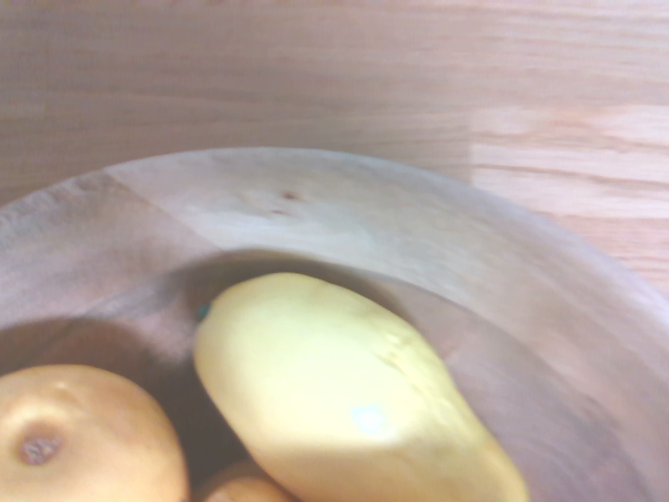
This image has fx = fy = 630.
From where the picture was taken, the longer yellow fruit at [346, 396] is about 154mm away.
The z-distance from the camera to the surface at [178, 56] is 186mm.
The surface at [226, 74] appears at a camera distance of 186mm.
The distance from the camera to the surface at [285, 66] is 185mm.
Measured from the camera, the surface at [291, 259] is 180mm away.
From the viewpoint of this photo, the surface at [127, 50] is 187mm away.
The range from the camera to the surface at [82, 144] is 187mm.
